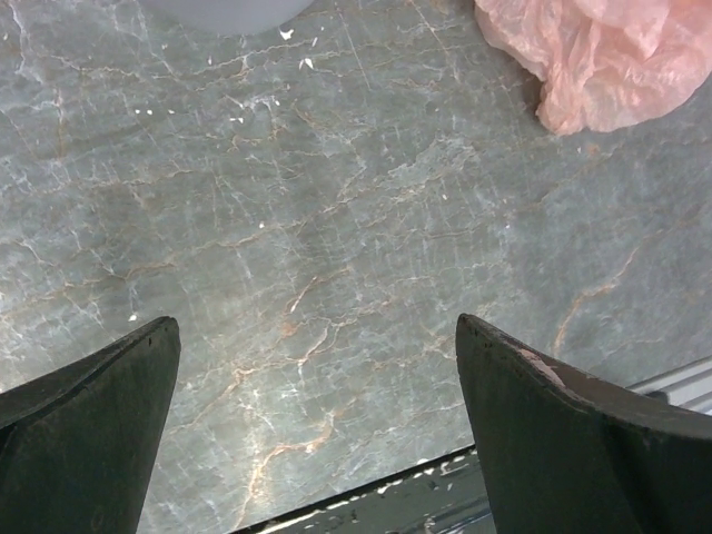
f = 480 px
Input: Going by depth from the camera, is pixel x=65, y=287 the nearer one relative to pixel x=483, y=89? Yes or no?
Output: yes
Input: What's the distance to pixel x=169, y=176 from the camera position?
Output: 305 mm
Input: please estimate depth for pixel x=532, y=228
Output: 477 mm
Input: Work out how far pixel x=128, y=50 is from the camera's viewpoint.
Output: 292 mm
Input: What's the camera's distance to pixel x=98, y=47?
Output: 283 mm
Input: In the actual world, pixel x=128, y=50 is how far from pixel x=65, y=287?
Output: 153 mm
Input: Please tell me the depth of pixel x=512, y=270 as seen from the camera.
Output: 464 mm
